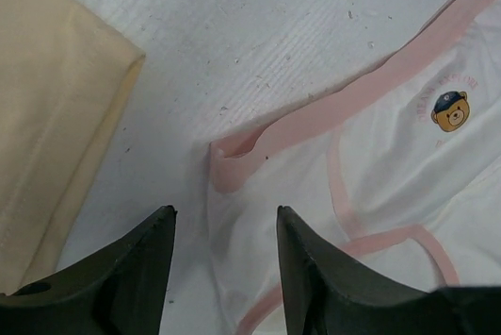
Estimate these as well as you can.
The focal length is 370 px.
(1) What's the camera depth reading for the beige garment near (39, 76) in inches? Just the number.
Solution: 5.2
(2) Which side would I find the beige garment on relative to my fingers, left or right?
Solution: left
